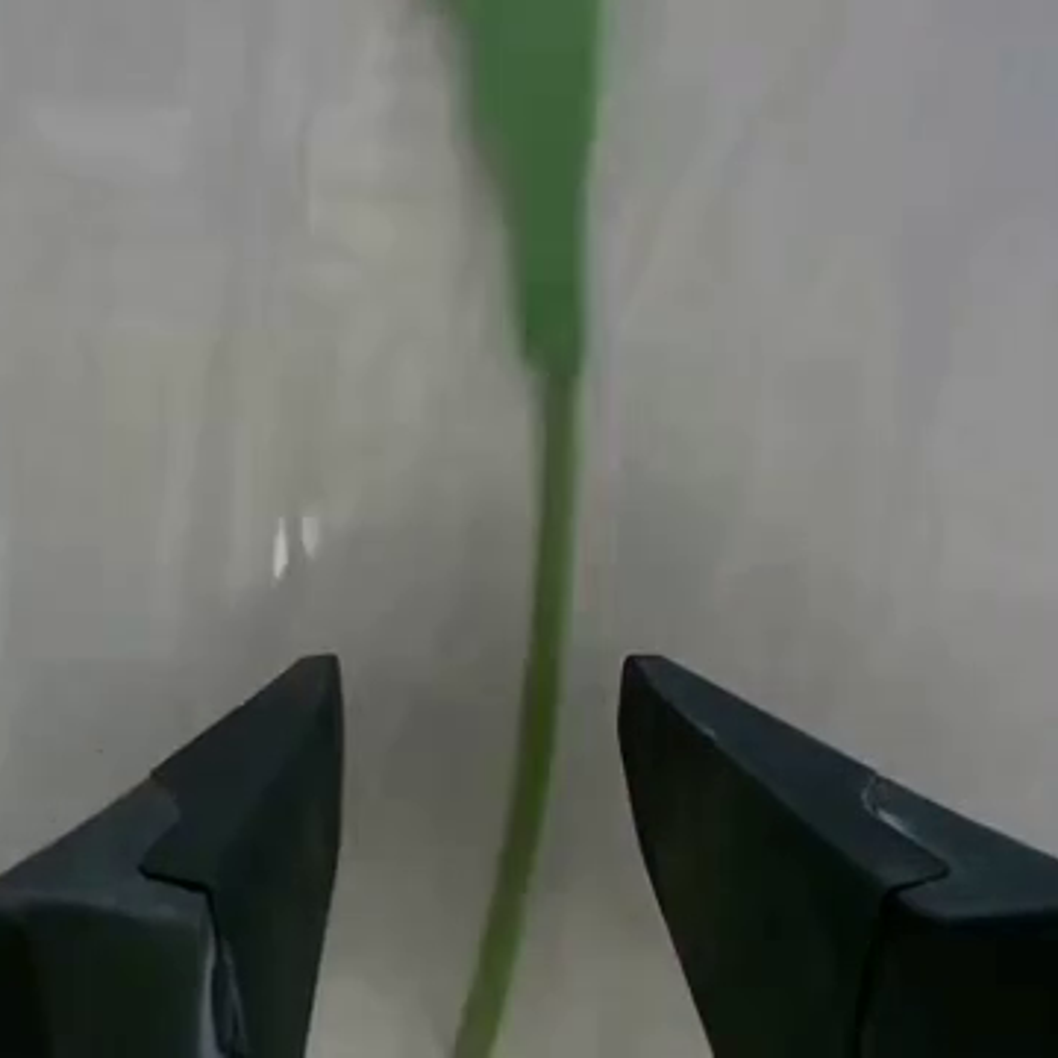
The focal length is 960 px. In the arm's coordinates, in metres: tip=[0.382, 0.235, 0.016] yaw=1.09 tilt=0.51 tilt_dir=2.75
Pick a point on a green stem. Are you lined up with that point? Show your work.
Green stem: at (548, 559)
Where the gripper would land: (479, 702)
Error right in the picture: about 0.009 m
Error up in the picture: about 0.017 m
Picture right, in the arm's axes = (cos(yaw), sin(yaw)) = (cos(1.09), sin(1.09)) = (0.462, 0.887)
Picture up, in the arm's axes = (-sin(yaw), cos(yaw)) = (-0.887, 0.462)
Move = error right * picture right + error up * picture up = 0.009 * (0.462, 0.887) + 0.017 * (-0.887, 0.462) = (-0.011, 0.016) m
Target = tip + move = (0.382, 0.235) + (-0.011, 0.016) = (0.371, 0.251) m
Length of the move = sqrt((-0.011)^2 + 0.016^2) = 0.019 m
Lined up (within 0.02 m)? 0.019 < 0.02, so yes
